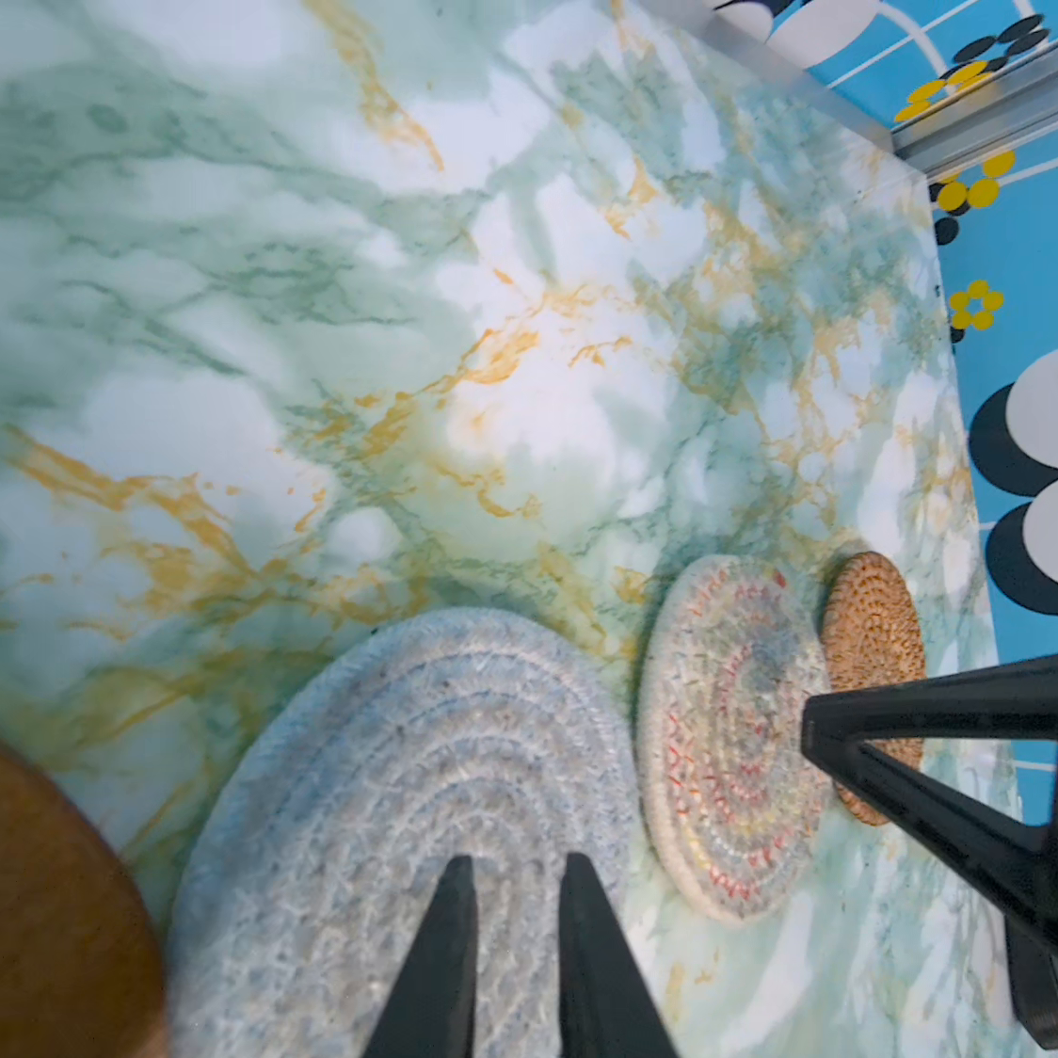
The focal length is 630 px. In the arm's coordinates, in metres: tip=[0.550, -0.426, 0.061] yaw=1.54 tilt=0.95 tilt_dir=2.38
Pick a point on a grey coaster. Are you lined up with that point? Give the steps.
Grey coaster: at (402, 782)
Going straight down, the gripper lands at: (400, 847)
Error right in the image ~ 0.000 m
Error up in the image ~ 0.011 m
Image right, in the arm's axes = (cos(yaw), sin(yaw)) = (cos(1.54), sin(1.54)) = (0.031, 1.000)
Image up, in the arm's axes = (-sin(yaw), cos(yaw)) = (-1.000, 0.031)
Move = error right * image right + error up * image up = 0.000 * (0.031, 1.000) + 0.011 * (-1.000, 0.031) = (-0.011, 0.000) m
Goal = tip + move = (0.550, -0.426) + (-0.011, 0.000) = (0.539, -0.426) m
Distance to move = sqrt((-0.011)**2 + 0.000**2) = 0.011 m
Lined up (within 0.02 m)? 0.011 < 0.02, so yes
